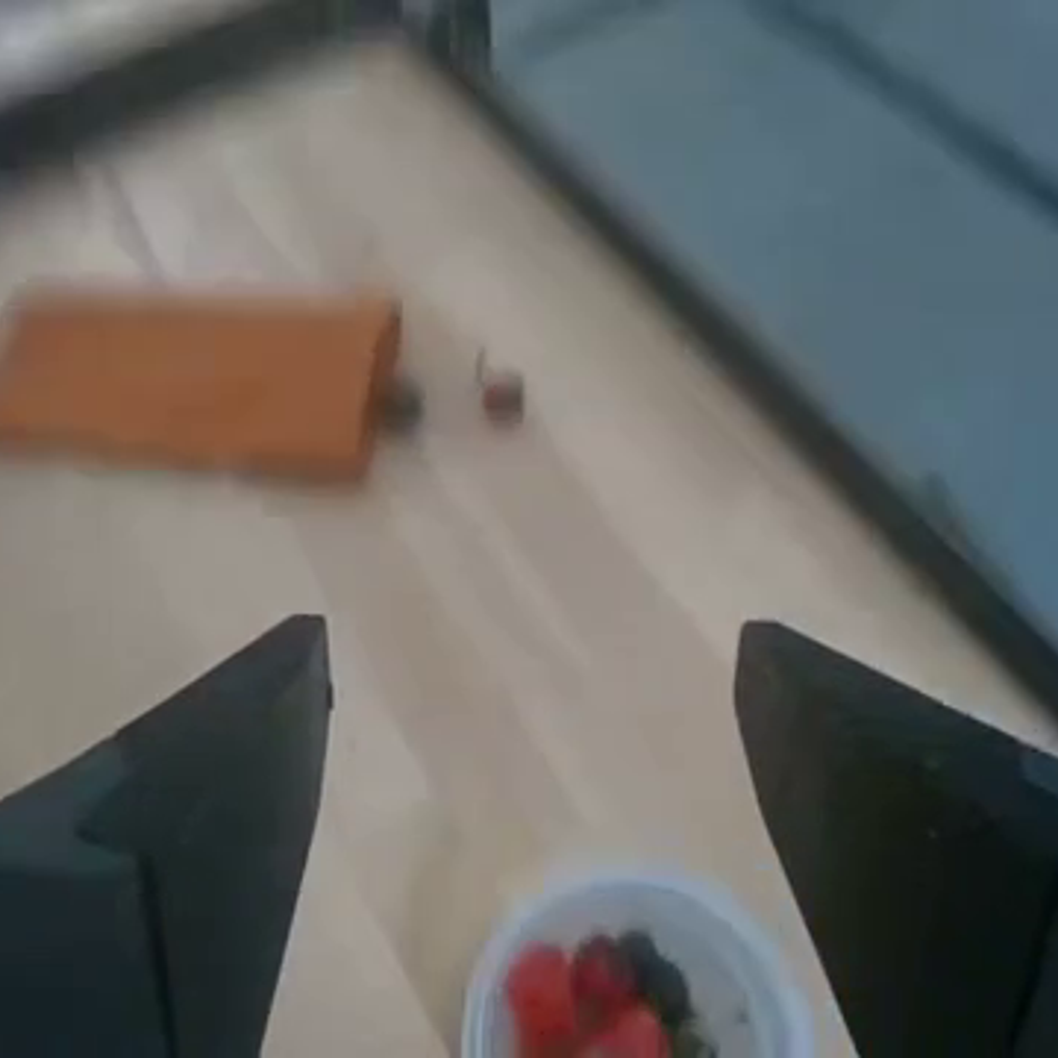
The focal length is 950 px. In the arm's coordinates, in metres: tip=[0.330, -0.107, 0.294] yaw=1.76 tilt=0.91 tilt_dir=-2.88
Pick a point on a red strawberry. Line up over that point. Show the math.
Red strawberry: at (545, 1012)
Spot straight below the gripper: (539, 963)
Error right in the picture ≈ 0.001 m
Error up in the picture ≈ -0.015 m
Picture right, in the arm's axes = (cos(yaw), sin(yaw)) = (cos(1.76), sin(1.76)) = (-0.188, 0.982)
Picture up, in the arm's axes = (-sin(yaw), cos(yaw)) = (-0.982, -0.188)
Move = error right × picture right + error up × picture up = 0.001 × (-0.188, 0.982) + (-0.015) × (-0.982, -0.188) = (0.015, 0.004) m
New position = tip + move = (0.330, -0.107) + (0.015, 0.004) = (0.345, -0.103) m
Length of the move = √(0.015² + 0.004²) = 0.016 m
Lined up before the move (within 0.02 m)? 0.016 < 0.02, so yes
